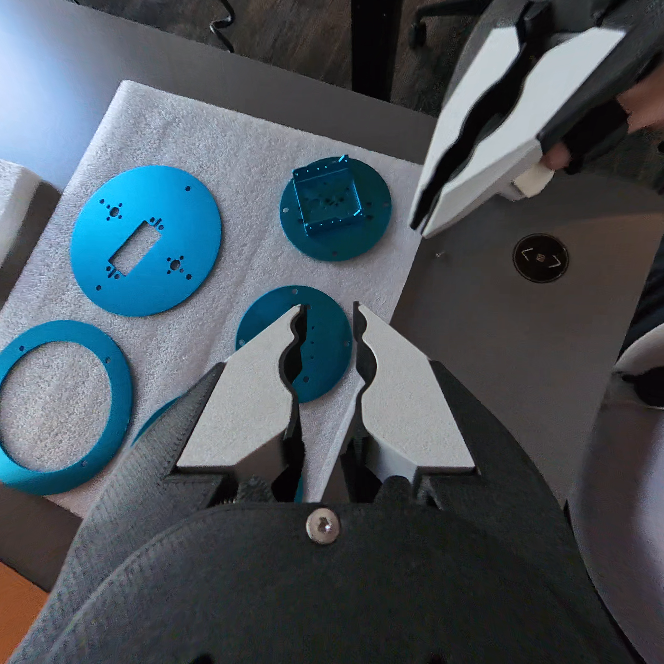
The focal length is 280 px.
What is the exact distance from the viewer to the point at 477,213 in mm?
195

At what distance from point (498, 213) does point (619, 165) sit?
45.81 inches

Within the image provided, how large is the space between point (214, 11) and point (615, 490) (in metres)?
1.777

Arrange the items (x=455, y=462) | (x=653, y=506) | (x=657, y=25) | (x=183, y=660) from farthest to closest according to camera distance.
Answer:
(x=653, y=506)
(x=657, y=25)
(x=455, y=462)
(x=183, y=660)

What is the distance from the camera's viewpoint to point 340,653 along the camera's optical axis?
0.038 m

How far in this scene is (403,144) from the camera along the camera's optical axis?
20.7 centimetres

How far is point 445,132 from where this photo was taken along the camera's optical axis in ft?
0.517

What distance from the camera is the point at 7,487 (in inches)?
7.70

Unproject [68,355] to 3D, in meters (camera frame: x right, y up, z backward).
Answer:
(-0.192, -0.017, -0.203)

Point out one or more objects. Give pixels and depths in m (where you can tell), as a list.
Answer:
- rectangular cutout (145,240): 0.211 m
- small blue disc (323,344): 0.186 m
- white foam sheet (230,150): 0.216 m
- wide ring (121,395)
- grey table (485,341): 0.182 m
- black round insert (540,257): 0.187 m

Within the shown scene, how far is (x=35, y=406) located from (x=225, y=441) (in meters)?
0.228

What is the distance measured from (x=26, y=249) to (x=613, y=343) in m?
0.432

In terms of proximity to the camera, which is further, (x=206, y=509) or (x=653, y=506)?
(x=653, y=506)

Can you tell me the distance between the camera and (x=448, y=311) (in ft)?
0.613

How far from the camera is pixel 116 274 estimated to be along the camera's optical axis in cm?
20.8

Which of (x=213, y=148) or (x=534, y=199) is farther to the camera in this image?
(x=213, y=148)

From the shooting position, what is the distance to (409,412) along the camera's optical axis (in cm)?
7.6

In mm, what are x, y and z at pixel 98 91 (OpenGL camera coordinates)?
(-201, 207, -240)
